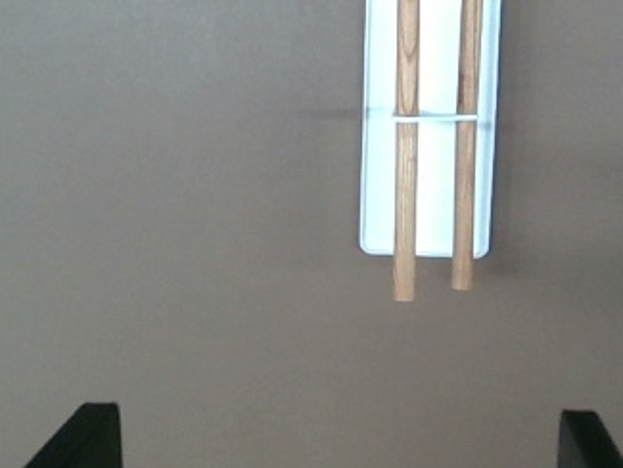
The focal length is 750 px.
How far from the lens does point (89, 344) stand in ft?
2.211

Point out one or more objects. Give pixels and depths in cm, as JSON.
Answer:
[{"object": "chopsticks", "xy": [409, 116], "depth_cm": 46.8}]

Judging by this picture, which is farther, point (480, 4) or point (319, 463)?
point (319, 463)

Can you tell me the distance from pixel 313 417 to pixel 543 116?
32.1cm

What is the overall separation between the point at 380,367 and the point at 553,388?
147 mm

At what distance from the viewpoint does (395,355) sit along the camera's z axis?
636 mm

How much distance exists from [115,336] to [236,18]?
29.1 cm

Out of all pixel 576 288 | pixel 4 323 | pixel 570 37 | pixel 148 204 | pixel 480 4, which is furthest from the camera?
pixel 4 323

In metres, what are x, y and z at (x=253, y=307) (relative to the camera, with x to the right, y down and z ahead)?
(-0.047, 0.061, 0.646)

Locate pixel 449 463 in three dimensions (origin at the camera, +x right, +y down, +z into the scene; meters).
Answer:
(0.120, 0.197, 0.649)

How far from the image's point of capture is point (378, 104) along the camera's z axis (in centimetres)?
58.1

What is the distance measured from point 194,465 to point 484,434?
0.836ft

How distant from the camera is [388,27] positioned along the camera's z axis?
56.6 cm

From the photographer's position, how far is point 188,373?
66.6 cm

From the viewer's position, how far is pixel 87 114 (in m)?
0.631

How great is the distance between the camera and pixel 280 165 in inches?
24.25

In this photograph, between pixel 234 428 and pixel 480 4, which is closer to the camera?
pixel 480 4

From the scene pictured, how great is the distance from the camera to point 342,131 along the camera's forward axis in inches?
23.71
